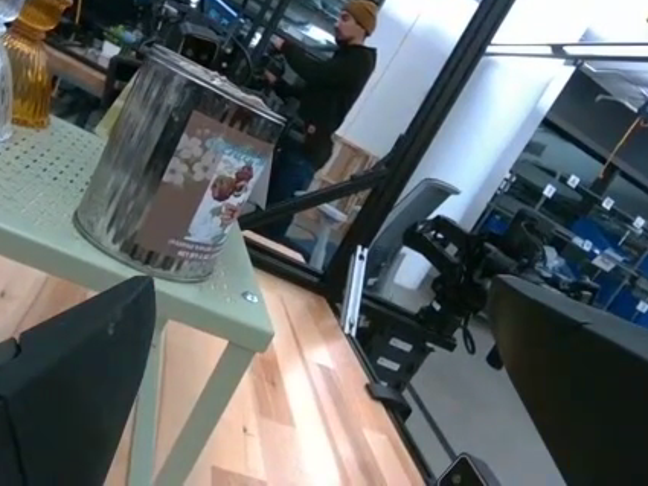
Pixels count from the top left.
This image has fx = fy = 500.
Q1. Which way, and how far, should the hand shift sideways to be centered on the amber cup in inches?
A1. Left: 6.9 in

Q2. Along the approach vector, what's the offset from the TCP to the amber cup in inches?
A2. 10.7 in

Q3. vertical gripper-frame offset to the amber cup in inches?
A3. Up: 3.0 in

